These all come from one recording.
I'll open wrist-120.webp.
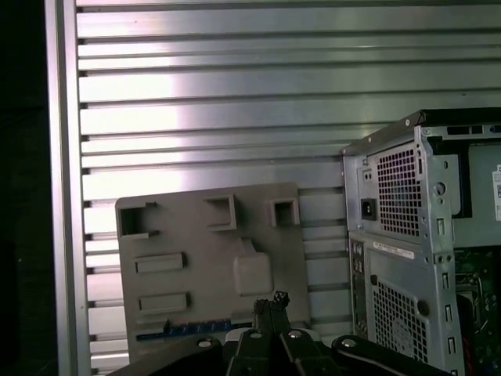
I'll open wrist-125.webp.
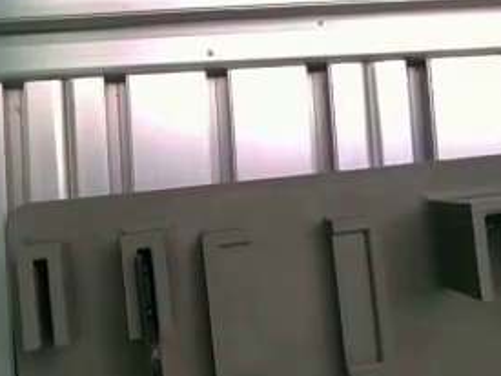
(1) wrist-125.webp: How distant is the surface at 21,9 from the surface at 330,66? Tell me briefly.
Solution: Looks like 12.2 cm.
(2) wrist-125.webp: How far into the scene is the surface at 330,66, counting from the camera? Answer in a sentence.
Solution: It's about 28.2 cm away.
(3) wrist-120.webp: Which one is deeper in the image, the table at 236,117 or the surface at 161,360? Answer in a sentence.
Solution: My answer is the table at 236,117.
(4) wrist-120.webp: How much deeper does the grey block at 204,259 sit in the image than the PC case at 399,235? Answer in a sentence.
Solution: The gap is 8.3 cm.
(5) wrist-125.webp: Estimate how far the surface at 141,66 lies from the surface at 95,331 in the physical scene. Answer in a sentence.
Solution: I'd say 10.1 cm.
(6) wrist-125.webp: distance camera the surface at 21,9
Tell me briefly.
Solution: 26.7 cm.
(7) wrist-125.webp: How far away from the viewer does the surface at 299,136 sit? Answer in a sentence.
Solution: I'd say 28.0 cm.
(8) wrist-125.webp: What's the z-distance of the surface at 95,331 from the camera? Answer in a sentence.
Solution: It's about 26.8 cm away.
